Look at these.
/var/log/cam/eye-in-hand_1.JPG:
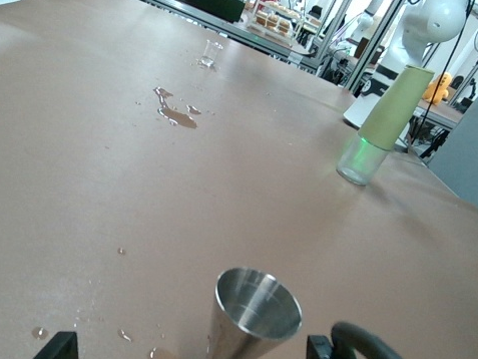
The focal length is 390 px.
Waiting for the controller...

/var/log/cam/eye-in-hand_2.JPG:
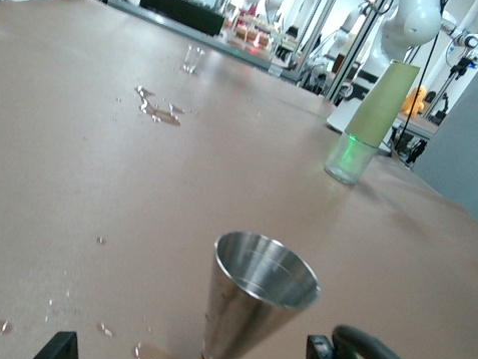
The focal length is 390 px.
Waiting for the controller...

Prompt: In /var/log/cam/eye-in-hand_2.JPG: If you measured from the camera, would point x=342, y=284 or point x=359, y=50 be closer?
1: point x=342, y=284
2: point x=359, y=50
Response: 1

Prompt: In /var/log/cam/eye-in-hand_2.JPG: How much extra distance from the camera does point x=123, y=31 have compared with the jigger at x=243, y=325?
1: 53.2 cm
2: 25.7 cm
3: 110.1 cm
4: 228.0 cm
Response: 3

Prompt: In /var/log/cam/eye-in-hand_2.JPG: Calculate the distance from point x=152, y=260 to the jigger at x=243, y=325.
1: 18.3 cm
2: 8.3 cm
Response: 1

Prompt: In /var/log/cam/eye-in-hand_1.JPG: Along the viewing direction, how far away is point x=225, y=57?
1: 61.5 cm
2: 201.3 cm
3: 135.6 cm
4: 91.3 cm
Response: 3

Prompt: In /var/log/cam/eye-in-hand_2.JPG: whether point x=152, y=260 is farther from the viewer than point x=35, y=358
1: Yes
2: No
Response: 1

